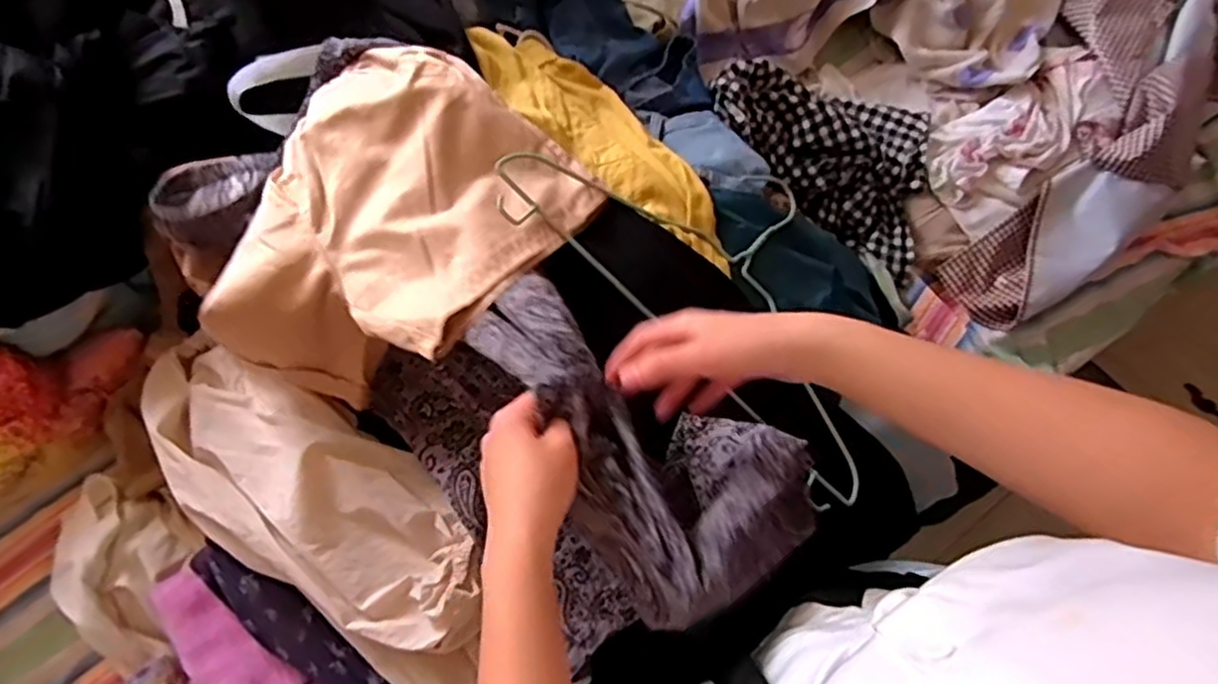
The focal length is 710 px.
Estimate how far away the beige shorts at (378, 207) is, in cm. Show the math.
Edge pixels: (241, 359), (502, 98)
True size ≈ 32.7 cm
Apparent size = √((502 − 241)² + (359 − 98)²) = 369 px
Depth = focal length × true size / apparent size = 710 × 32.7 / 369 = 62.9 cm
